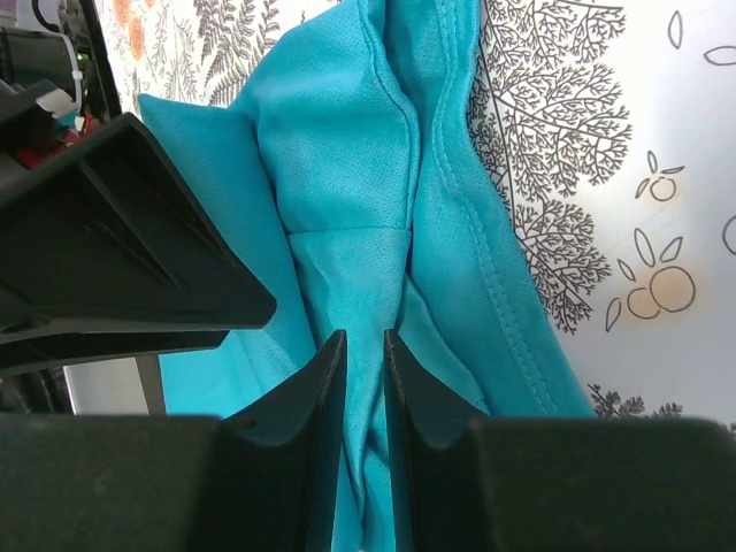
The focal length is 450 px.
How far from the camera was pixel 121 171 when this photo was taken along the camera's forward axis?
139mm

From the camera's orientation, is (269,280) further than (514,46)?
Yes

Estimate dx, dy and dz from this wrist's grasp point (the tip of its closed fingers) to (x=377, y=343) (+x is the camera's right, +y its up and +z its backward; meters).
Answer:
(0.005, -0.004, -0.021)

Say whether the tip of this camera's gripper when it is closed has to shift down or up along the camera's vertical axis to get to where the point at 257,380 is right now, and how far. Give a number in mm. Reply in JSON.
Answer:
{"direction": "down", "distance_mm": 23}

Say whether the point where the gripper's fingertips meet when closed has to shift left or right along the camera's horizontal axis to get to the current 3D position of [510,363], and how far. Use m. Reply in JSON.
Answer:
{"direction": "right", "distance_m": 0.046}

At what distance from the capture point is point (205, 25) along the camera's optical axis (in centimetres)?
25.1

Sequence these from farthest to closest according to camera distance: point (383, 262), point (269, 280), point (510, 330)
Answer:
point (269, 280)
point (383, 262)
point (510, 330)

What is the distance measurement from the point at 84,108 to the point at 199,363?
306 millimetres

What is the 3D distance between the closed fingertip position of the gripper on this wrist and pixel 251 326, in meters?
0.040

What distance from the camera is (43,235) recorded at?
0.386 ft

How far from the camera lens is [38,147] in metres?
0.132

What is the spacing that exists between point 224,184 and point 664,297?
155 mm

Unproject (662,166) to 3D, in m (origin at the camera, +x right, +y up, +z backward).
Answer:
(0.071, 0.028, -0.108)

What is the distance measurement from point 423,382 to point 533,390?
56mm

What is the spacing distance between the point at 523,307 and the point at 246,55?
18.6cm

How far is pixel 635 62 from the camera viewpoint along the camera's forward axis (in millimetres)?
108

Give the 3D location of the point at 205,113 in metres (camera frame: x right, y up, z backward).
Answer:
(-0.068, 0.070, -0.187)

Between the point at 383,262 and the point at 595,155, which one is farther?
the point at 383,262

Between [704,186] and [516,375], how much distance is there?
71 millimetres

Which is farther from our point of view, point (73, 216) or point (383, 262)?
point (383, 262)

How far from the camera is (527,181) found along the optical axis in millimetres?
132

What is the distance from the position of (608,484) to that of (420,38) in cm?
14.6

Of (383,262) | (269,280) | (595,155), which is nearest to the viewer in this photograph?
(595,155)

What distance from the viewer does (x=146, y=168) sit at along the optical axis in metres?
0.140

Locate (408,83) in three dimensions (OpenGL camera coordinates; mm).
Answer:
(13, 66, -149)

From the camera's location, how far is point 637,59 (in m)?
0.108

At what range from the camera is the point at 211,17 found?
0.803 ft
